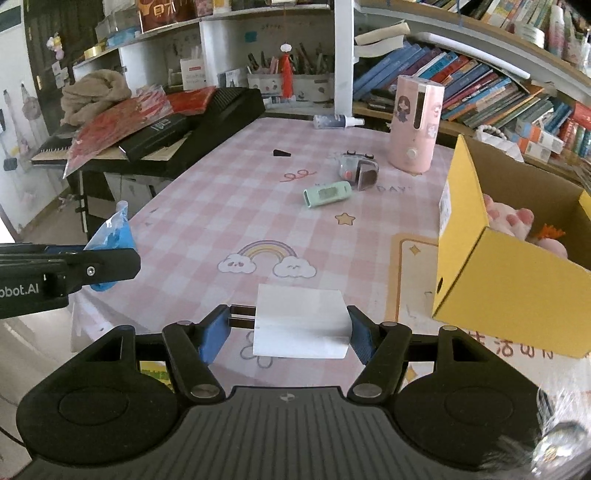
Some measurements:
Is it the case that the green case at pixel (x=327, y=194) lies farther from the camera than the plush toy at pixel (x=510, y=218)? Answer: Yes
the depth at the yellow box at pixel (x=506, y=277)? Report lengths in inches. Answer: Approximately 6.6 inches.
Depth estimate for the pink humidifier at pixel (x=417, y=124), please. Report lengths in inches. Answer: Its depth is about 14.9 inches.
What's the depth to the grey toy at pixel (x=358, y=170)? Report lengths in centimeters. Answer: I'd say 39.1 centimeters.
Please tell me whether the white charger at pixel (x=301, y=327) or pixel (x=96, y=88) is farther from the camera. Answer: Farther: pixel (x=96, y=88)
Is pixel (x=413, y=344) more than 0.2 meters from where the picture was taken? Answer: No
